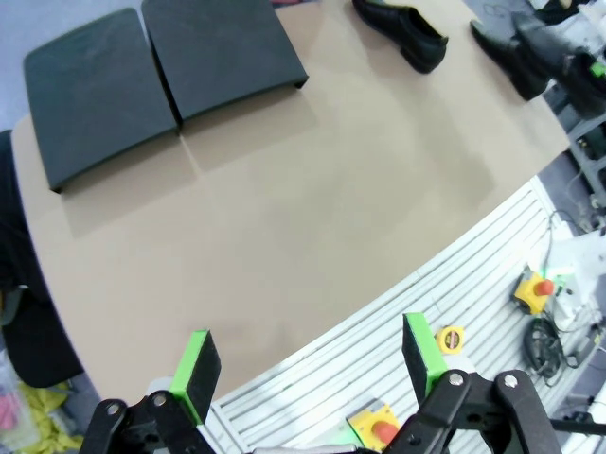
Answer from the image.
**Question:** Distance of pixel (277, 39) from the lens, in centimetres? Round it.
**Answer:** 50 centimetres

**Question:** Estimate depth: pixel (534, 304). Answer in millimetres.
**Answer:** 667 millimetres

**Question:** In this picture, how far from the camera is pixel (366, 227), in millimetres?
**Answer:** 541 millimetres

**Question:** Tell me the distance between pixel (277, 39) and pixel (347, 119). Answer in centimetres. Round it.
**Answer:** 19 centimetres

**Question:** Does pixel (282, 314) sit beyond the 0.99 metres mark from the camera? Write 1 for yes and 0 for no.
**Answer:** 0

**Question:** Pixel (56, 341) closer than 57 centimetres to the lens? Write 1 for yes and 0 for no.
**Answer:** 0

